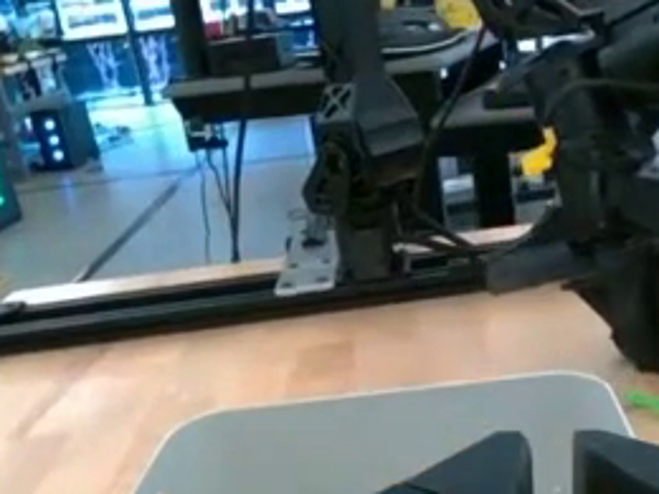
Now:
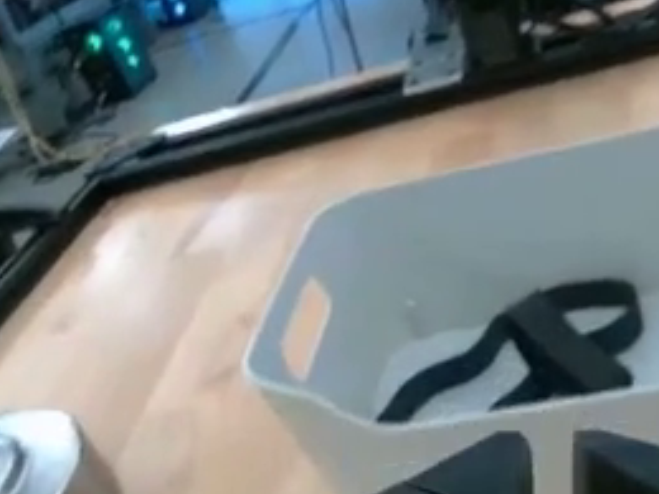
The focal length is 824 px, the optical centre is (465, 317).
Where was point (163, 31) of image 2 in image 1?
[36, 174]
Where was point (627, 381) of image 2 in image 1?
out of view
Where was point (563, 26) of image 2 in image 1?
[433, 246]
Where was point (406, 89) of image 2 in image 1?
[278, 290]
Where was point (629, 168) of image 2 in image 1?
[479, 414]
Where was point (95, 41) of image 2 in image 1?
out of view
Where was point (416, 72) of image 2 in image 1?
[291, 274]
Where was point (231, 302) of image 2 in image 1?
out of view
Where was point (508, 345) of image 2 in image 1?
out of view
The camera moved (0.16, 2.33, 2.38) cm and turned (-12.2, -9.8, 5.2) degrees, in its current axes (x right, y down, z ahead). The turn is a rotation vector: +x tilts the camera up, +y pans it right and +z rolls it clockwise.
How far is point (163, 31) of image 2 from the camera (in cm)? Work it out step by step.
Same point in image 1: (36, 174)
Lens distortion: small
Without the rotation = (36, 174) rotated by (12.2, 9.8, -5.2) degrees = (166, 35)
Disparity in y = 35 − 31 = 4 px, too small to triangulate
Depth ≈ 434.6 cm
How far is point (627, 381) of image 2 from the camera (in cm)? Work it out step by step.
Same point in image 1: out of view, so can't triangulate
Depth ≈ 31.1 cm
